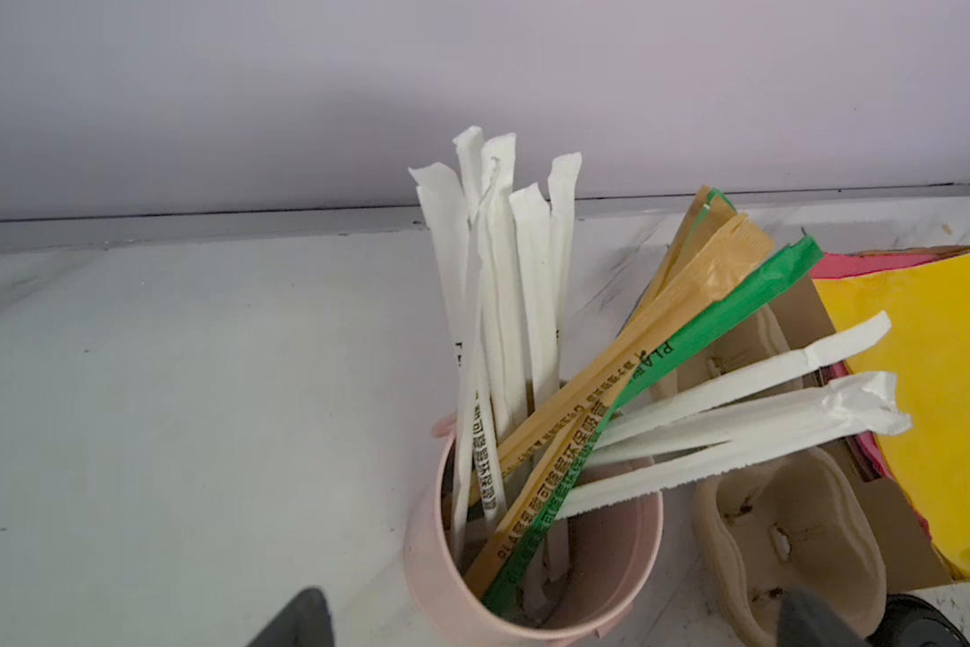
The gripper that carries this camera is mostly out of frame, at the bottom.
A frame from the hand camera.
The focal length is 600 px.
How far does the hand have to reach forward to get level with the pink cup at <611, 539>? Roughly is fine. Approximately 5 in.
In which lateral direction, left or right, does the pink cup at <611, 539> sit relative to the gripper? Right for the pink cup at <611, 539>.
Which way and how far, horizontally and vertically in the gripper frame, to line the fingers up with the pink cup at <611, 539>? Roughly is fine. It's 1 in to the right and 5 in down.
